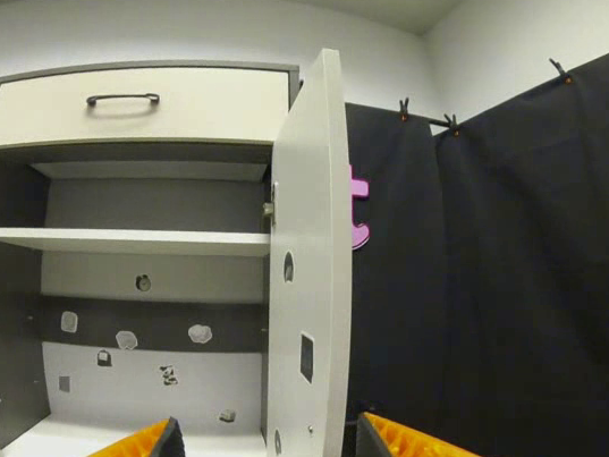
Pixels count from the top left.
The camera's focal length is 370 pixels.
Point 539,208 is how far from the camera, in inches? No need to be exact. 38
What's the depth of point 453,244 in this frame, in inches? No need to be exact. 48
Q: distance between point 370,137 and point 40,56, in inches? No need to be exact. 61
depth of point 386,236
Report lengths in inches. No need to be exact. 43
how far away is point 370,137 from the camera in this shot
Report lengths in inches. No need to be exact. 46
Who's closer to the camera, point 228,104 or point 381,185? point 228,104
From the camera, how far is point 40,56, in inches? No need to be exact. 47
